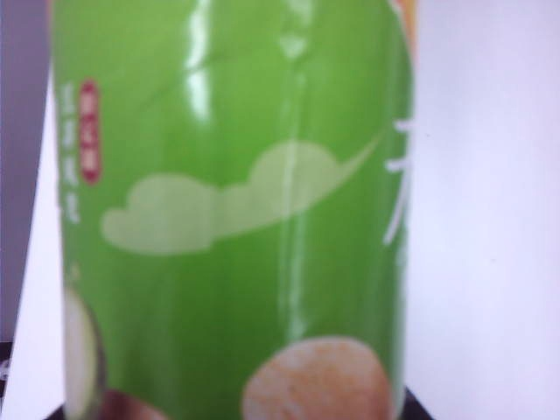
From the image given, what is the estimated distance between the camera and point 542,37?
9.53 inches

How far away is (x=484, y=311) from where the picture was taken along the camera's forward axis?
0.733 feet

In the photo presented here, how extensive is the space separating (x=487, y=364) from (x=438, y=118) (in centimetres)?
14.6

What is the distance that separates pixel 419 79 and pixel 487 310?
0.146 metres

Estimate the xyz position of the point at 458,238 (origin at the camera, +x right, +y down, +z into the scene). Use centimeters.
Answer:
(10.0, 1.6, 23.4)

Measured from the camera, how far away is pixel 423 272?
235 mm

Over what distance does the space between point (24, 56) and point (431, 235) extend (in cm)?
75.0

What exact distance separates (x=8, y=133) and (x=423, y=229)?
703 millimetres

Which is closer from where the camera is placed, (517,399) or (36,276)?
(517,399)

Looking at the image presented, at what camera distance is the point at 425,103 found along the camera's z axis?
0.253 meters

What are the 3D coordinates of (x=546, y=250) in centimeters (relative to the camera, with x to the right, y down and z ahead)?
(14.4, 2.2, 22.1)

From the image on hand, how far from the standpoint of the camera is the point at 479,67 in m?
0.248

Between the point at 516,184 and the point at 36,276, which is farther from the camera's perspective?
the point at 36,276

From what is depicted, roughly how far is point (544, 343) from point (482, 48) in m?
0.177

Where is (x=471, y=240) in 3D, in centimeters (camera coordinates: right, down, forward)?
(10.7, 1.7, 23.2)

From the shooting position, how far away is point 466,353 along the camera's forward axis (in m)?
0.222

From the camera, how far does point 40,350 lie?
28.5 cm

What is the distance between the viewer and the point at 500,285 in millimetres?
224

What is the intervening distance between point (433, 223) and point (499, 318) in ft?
0.204

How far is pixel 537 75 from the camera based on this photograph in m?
0.239
